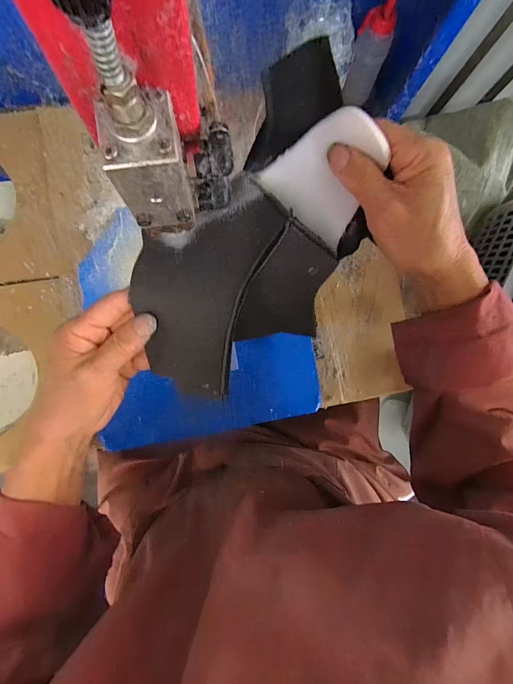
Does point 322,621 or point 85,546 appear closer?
point 322,621

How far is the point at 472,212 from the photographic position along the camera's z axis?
21.45 inches

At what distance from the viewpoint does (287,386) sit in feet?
1.500

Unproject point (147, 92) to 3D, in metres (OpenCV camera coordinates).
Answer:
(-0.048, -0.111, 0.146)

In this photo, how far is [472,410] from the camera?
268 millimetres

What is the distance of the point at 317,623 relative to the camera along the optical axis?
0.602 ft

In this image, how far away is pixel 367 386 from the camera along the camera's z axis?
469 millimetres

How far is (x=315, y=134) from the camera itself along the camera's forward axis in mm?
234

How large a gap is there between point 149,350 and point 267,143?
186mm

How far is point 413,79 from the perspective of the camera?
0.416 m

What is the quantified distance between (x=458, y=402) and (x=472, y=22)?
0.640 meters

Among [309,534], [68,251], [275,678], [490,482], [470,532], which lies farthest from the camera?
[68,251]

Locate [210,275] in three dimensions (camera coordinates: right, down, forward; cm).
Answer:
(-3.8, -5.5, 27.1)

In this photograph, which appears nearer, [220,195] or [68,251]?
[220,195]

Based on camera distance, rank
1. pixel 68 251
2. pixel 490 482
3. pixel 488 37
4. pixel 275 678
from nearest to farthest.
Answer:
pixel 275 678 → pixel 490 482 → pixel 68 251 → pixel 488 37

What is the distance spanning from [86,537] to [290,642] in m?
0.210

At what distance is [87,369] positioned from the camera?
0.242 m

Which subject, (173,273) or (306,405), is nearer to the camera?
(173,273)

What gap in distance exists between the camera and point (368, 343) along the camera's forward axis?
471 millimetres

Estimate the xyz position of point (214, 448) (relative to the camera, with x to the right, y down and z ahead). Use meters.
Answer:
(-0.063, 0.161, 0.497)

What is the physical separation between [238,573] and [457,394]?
0.220 m

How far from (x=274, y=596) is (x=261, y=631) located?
2.0cm

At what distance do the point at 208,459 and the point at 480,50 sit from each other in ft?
2.580
